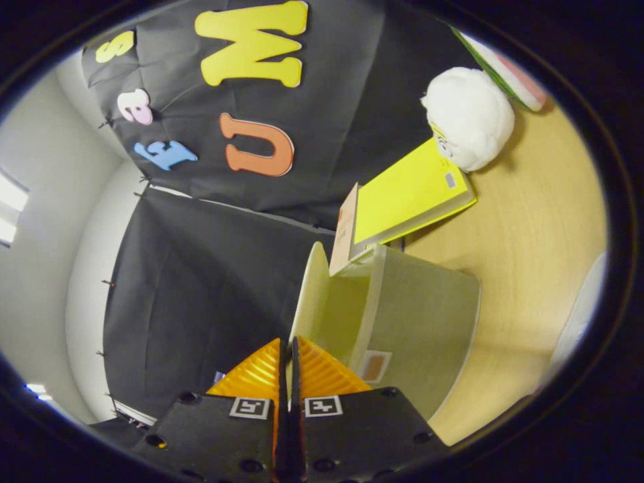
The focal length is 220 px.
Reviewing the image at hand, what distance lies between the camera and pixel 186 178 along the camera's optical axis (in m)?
0.91

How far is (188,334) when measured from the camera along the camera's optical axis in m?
0.86

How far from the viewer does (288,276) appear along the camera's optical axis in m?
1.03

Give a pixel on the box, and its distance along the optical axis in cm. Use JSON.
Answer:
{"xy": [424, 322], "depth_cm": 18.6}

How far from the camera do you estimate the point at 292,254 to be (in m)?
1.04

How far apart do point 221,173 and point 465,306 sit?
981 mm

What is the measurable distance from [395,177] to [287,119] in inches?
14.85

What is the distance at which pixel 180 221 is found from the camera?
98.3 centimetres

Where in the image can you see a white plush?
(467, 117)

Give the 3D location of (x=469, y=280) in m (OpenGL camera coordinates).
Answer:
(0.190, -0.052, -0.220)

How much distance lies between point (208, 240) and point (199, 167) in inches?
16.88

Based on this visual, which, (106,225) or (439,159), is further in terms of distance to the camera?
(106,225)

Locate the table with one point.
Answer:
(531, 221)

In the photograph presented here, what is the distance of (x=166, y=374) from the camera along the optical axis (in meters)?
0.74

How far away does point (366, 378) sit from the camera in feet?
0.51

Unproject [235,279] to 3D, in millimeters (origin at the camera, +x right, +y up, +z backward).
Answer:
(-421, -214, -984)

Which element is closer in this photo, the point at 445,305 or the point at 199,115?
the point at 445,305

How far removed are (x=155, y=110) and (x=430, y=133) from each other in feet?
3.07

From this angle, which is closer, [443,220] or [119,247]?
[443,220]

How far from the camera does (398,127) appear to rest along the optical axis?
1.586 ft

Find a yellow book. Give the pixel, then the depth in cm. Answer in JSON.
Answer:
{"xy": [410, 194], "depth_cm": 38.0}
